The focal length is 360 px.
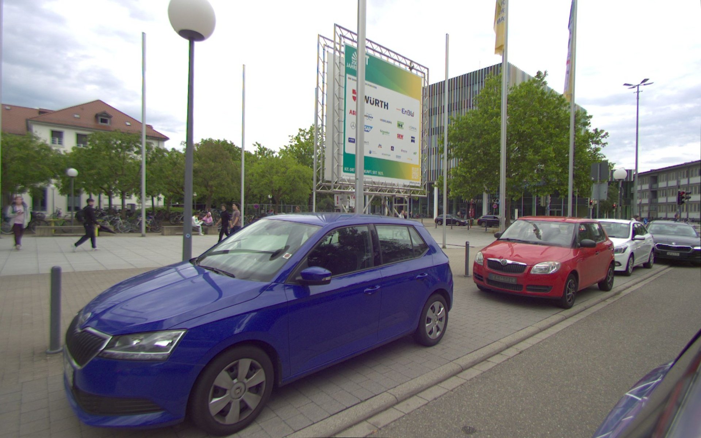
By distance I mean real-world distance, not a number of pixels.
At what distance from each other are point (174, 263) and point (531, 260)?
532 cm

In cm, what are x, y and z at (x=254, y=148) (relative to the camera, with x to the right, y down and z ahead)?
(-1483, -1046, 5906)

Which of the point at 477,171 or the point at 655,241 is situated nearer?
the point at 655,241

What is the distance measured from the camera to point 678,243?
12197 mm

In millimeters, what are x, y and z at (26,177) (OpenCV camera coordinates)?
(-17374, -1947, 19722)

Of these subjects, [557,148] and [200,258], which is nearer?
[200,258]

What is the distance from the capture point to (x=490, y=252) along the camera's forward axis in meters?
6.53

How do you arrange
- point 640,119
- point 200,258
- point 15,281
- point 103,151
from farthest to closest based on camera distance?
1. point 640,119
2. point 103,151
3. point 15,281
4. point 200,258

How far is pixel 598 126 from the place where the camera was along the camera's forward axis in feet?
73.9

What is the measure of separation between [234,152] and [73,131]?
2524 cm

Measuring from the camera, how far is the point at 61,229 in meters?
17.1

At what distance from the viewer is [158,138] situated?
5250 centimetres

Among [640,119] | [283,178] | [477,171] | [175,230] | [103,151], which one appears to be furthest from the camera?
[640,119]

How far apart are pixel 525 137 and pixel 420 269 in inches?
840

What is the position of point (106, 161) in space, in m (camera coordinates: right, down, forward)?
(-13.49, -2.92, 20.44)

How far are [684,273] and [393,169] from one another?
889cm

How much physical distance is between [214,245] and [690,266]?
15031mm

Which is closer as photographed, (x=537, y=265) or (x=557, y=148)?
(x=537, y=265)

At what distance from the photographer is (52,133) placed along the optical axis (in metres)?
45.4

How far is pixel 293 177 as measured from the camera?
89.1 ft

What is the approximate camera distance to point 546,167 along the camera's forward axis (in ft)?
75.6

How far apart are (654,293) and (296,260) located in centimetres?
758

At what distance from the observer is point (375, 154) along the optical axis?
902 cm
